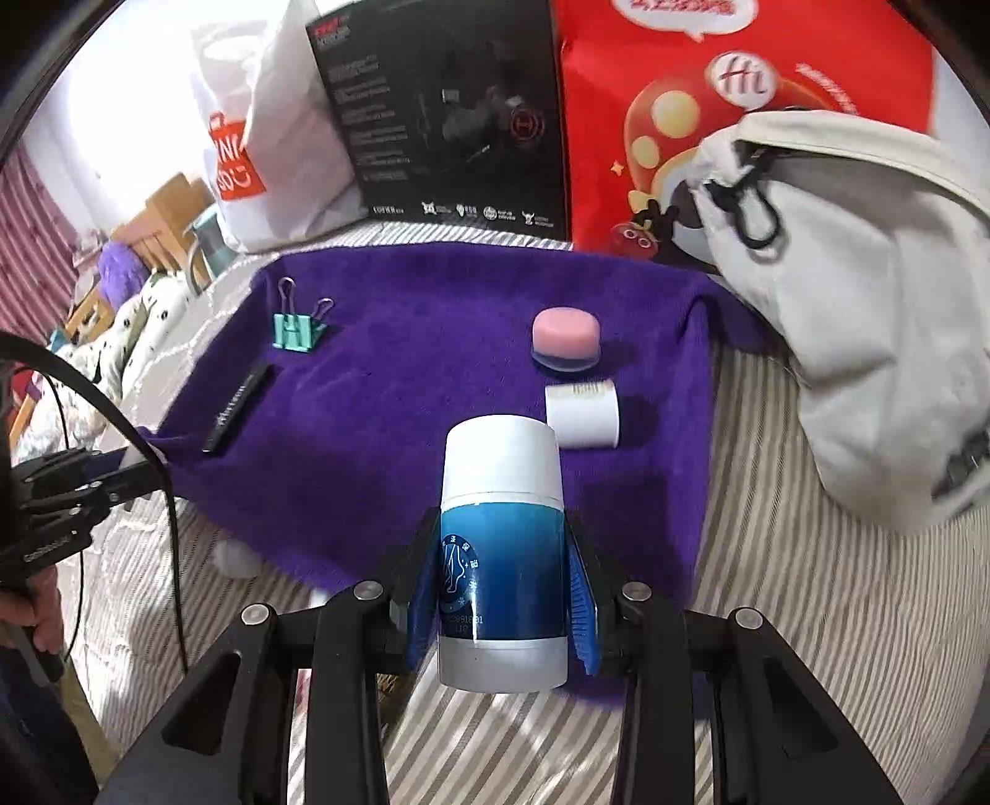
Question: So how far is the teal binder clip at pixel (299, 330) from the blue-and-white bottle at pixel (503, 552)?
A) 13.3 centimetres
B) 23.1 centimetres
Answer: B

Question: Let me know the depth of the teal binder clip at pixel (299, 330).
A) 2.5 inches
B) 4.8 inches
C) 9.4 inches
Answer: C

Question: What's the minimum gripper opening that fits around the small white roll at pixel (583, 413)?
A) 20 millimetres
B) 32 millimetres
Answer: B

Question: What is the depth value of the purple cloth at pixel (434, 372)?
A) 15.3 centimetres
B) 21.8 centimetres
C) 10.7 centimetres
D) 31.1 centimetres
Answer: B

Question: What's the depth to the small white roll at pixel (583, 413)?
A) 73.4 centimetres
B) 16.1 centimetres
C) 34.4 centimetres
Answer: B

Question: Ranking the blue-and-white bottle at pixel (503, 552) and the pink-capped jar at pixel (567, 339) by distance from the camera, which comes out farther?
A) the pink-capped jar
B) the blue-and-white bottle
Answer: A

